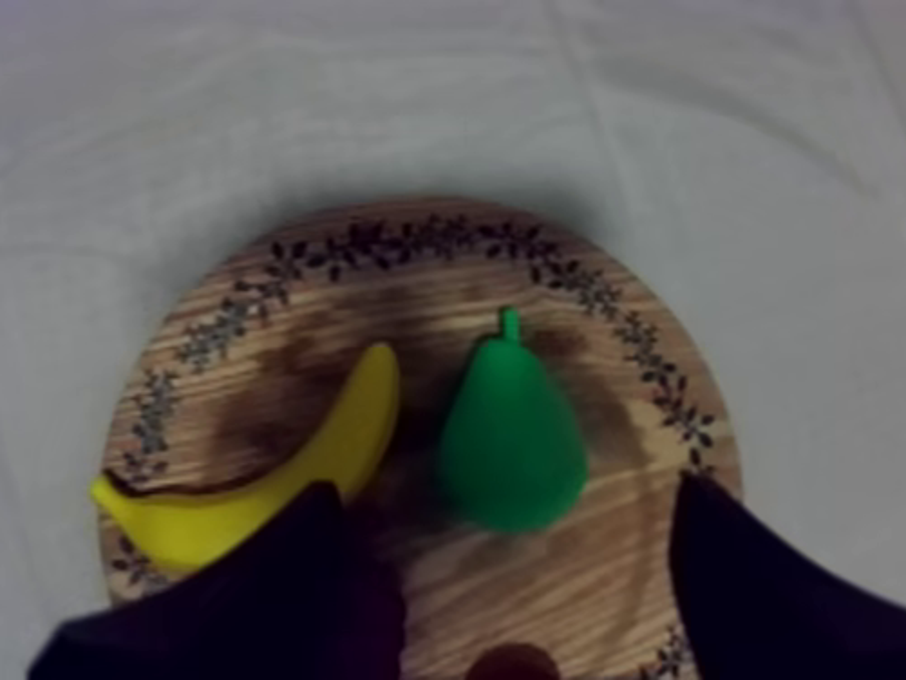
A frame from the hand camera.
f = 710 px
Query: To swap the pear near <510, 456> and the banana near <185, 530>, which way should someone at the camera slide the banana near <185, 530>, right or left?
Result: right
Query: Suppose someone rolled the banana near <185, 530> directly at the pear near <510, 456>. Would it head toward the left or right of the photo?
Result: right
